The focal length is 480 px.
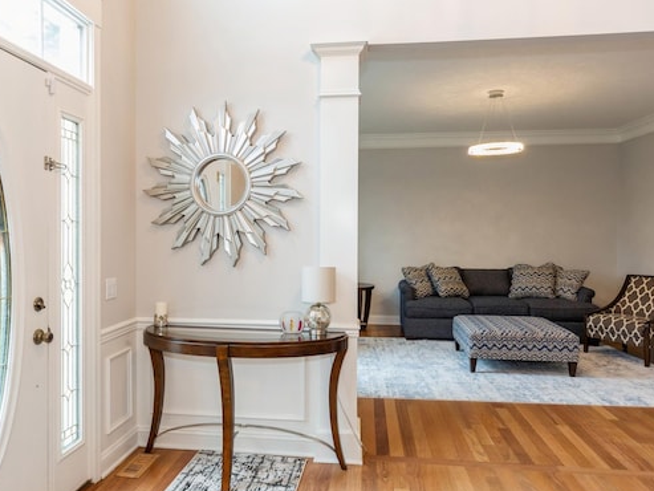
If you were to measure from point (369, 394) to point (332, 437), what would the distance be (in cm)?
145

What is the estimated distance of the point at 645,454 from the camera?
3.20 metres

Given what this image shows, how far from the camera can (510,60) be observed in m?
4.35

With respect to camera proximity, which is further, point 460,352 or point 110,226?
point 460,352

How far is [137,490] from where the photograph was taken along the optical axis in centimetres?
253

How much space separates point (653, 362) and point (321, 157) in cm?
489

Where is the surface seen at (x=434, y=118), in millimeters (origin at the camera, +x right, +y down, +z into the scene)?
(1425, -1693, 6507)

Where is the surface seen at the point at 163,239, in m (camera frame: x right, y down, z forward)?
(-1.06, -0.04, 3.06)

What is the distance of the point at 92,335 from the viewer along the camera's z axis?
2.56m

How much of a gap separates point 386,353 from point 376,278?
206 cm

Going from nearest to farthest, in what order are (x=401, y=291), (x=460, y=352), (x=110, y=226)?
(x=110, y=226)
(x=460, y=352)
(x=401, y=291)

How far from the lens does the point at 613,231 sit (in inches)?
296

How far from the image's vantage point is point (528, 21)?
2888 mm

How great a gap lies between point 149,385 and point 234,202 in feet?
4.31

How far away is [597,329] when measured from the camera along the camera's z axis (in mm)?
5964

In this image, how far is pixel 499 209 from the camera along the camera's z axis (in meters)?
7.64

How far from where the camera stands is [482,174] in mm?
7642

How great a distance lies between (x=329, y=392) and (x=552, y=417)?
2039 mm

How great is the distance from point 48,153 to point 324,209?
151 centimetres

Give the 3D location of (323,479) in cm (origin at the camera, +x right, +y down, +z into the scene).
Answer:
(-3, 131, 272)

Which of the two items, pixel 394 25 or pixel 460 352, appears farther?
pixel 460 352

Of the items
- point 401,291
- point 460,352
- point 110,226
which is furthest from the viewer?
point 401,291

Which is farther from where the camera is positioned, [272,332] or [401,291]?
[401,291]
